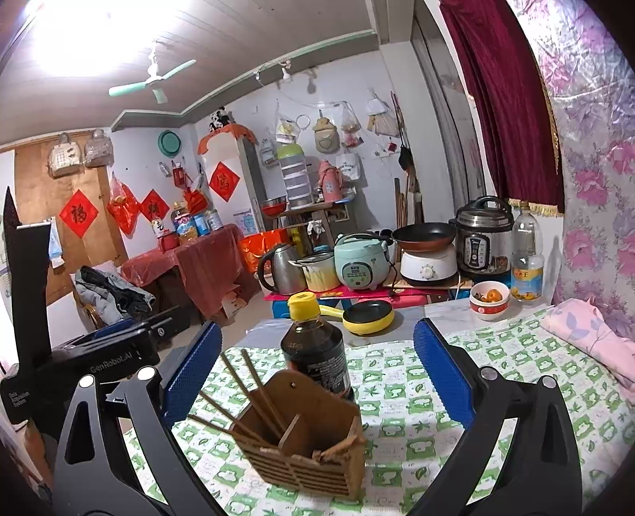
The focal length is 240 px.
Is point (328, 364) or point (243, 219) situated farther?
point (243, 219)

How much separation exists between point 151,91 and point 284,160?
153.2cm

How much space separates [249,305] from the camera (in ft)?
7.321

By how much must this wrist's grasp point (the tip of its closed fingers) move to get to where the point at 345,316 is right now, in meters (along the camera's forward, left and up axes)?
(0.576, -0.080, -0.147)

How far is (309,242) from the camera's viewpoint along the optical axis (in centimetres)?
220.5

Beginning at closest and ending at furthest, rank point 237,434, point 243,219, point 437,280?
point 237,434
point 437,280
point 243,219

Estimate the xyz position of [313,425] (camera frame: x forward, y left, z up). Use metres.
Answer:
(0.243, 0.005, -0.207)

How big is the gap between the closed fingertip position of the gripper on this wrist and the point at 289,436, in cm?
18.9

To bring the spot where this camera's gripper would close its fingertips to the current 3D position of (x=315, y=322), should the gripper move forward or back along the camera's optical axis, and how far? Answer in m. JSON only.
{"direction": "forward", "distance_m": 0.137}

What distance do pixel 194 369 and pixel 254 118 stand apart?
2.903m

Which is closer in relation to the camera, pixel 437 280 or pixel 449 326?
pixel 449 326

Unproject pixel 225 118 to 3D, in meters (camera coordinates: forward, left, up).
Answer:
(2.241, 1.015, 1.483)

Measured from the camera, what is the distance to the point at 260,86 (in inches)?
87.48

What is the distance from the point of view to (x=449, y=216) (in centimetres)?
199.1

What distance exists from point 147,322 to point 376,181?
239.6 centimetres

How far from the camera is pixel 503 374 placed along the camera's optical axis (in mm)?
323

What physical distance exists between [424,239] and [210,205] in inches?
105.17

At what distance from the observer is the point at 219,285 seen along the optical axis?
6.192ft

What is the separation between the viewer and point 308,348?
252 mm

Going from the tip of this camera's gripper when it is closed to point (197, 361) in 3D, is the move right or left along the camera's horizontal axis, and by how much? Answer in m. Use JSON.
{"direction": "left", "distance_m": 0.051}

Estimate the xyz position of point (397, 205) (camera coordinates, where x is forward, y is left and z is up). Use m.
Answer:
(2.296, -0.781, 0.484)

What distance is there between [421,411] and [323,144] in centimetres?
236.1

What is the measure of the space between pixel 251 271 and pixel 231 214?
2.393ft

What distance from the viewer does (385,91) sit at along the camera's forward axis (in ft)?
6.301

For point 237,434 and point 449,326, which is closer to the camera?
point 237,434

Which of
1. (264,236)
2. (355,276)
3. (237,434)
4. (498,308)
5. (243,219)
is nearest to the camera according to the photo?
(237,434)

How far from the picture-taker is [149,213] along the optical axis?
7.246 feet
